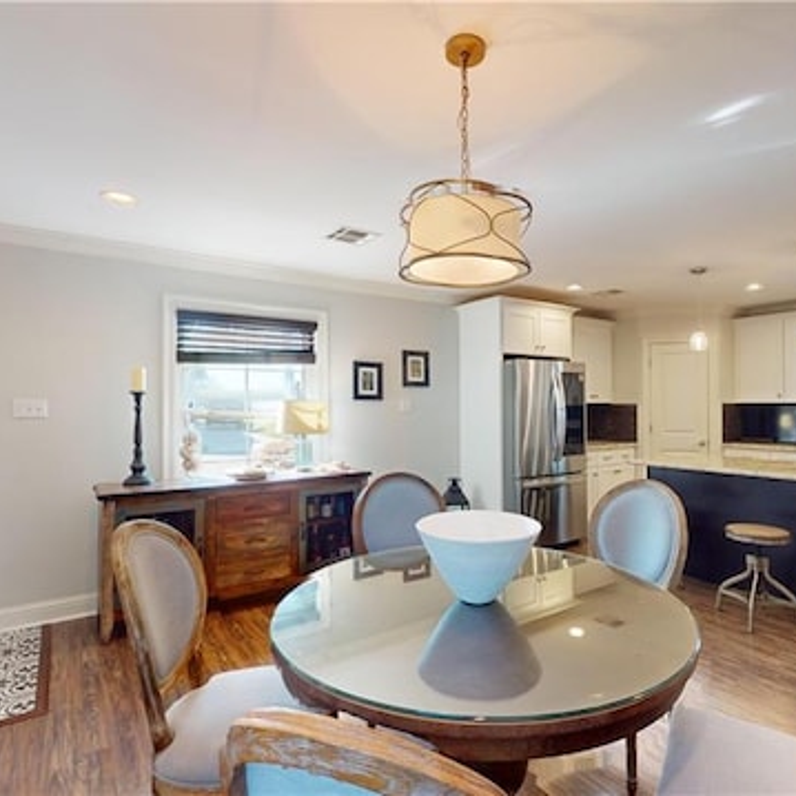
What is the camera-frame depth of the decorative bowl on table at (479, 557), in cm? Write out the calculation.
Edge pixels: (416, 527), (542, 527)
True size parallel to the image plane: about 35.1 cm
Apparent size = 542 - 416 = 126 px
Focal length: about 560 px
Depth = focal length * true size / apparent size = 560 * 35.1 / 126 = 156.0 cm
